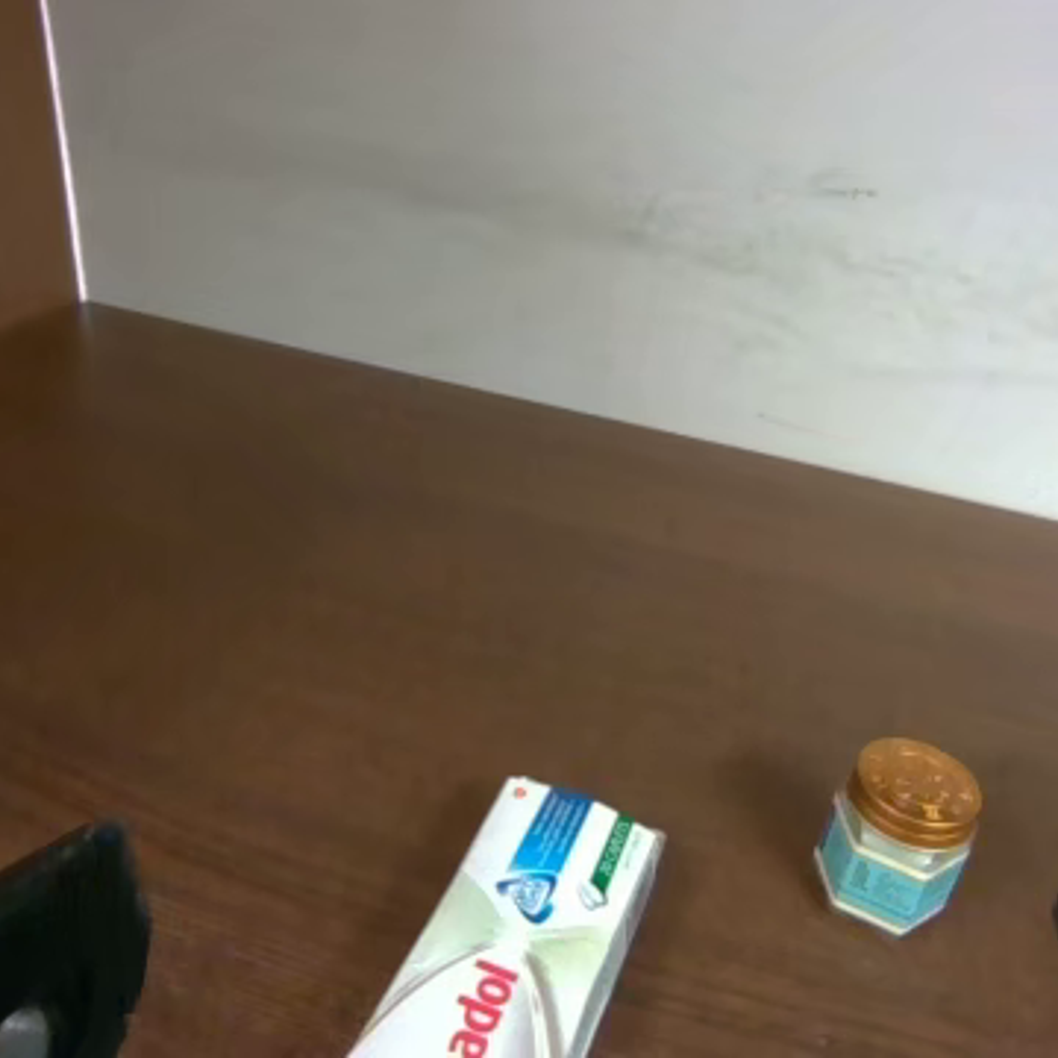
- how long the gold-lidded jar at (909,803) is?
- ~2.3 inches.
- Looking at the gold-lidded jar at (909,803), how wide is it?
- ~1.6 inches.
